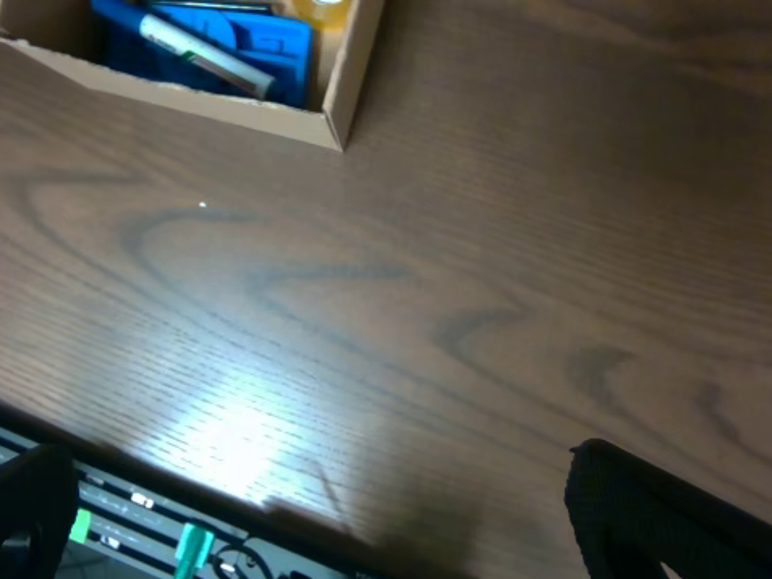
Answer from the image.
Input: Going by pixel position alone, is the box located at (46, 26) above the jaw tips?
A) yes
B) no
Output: A
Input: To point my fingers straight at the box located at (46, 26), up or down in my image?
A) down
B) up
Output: B
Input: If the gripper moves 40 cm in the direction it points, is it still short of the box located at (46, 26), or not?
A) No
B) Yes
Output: A
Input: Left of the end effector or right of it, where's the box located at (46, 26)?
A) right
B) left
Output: B
